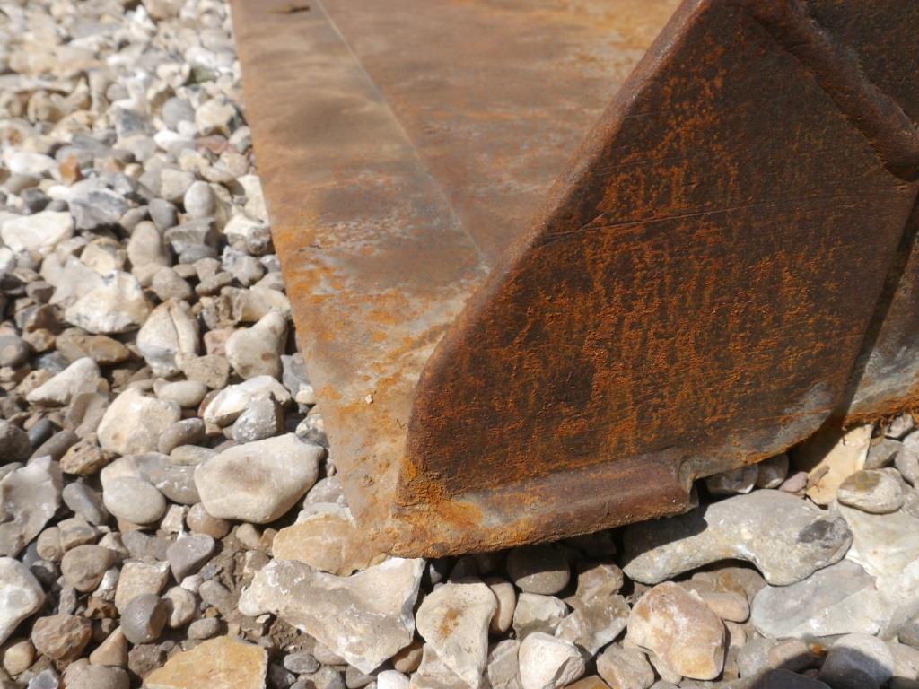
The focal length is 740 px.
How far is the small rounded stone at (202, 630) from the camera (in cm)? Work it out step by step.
Endpoints: (186, 634), (222, 623)
Physical size: about 2.5 cm
Apparent size = sqrt((222 - 186)^2 + (634 - 623)^2) = 38 px
Depth = focal length * physical size / apparent size = 740 * 2.5 / 38 = 48.7 cm
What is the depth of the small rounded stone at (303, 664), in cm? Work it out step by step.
Endpoints: (282, 663), (319, 663)
Physical size: about 2.4 cm
Apparent size = 319 - 282 = 37 px
Depth = focal length * physical size / apparent size = 740 * 2.4 / 37 = 48.0 cm
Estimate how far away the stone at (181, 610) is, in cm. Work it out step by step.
Endpoints: (177, 586), (177, 629)
Physical size: about 3.0 cm
Apparent size = 629 - 586 = 43 px
Depth = focal length * physical size / apparent size = 740 * 3.0 / 43 = 51.6 cm
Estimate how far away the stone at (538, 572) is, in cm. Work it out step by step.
Endpoints: (506, 569), (570, 569)
Physical size: about 4.6 cm
Apparent size = 570 - 506 = 64 px
Depth = focal length * physical size / apparent size = 740 * 4.6 / 64 = 53.2 cm
